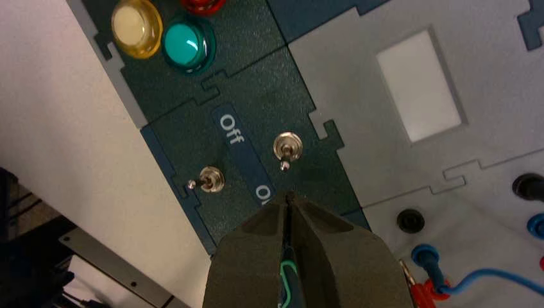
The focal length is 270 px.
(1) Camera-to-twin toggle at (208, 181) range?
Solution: 168 mm.
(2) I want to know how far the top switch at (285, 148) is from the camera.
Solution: 156 mm.
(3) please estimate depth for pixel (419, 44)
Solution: 130 mm.
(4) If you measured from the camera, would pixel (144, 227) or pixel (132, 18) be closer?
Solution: Pixel (132, 18).
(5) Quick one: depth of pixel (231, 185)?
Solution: 171 mm.
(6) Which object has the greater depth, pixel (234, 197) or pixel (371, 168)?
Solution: Pixel (234, 197).
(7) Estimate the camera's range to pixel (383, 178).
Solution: 149 mm.
